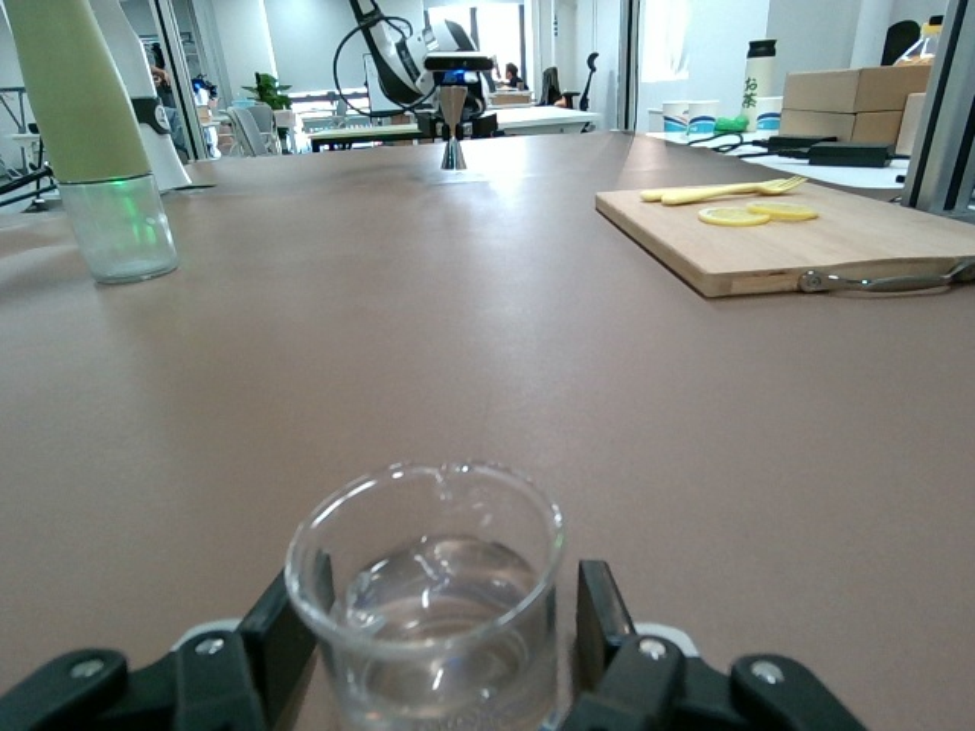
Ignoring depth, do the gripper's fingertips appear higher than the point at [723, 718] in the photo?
Yes.
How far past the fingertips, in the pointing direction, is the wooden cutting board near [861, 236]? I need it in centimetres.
Approx. 27.8 centimetres.
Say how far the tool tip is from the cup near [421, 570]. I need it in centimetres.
Looks like 2.4 centimetres.
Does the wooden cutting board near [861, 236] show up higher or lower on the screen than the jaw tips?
The wooden cutting board near [861, 236] is higher in the 2D image.
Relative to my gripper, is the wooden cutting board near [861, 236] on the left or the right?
That's right.
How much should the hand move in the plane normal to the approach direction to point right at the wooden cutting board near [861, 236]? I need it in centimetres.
The gripper should go 28.5 centimetres to the right and 12.4 centimetres up.
